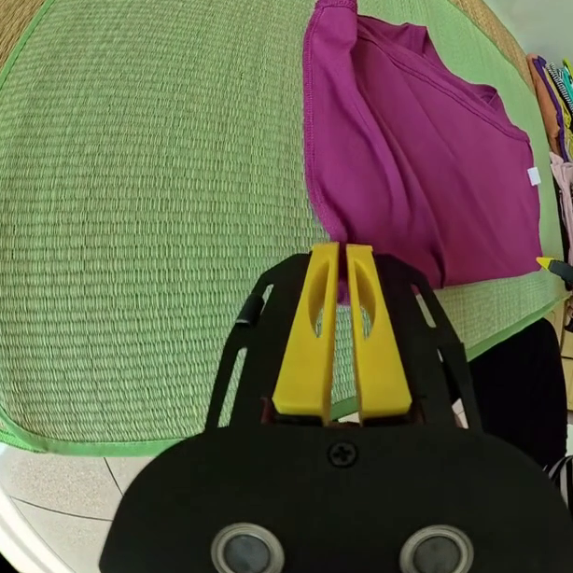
Is the camera closer to the spot at pixel [483, 269] than to the spot at pixel [568, 344]?
yes
Is the camera closer to the spot at pixel [472, 280] than to the spot at pixel [174, 318]?
no
Is the camera closer to the spot at pixel [412, 204] than to the spot at pixel [464, 286]?
yes
The spot at pixel [446, 267] to the spot at pixel [472, 280], how far in meters? Just the number.
0.061
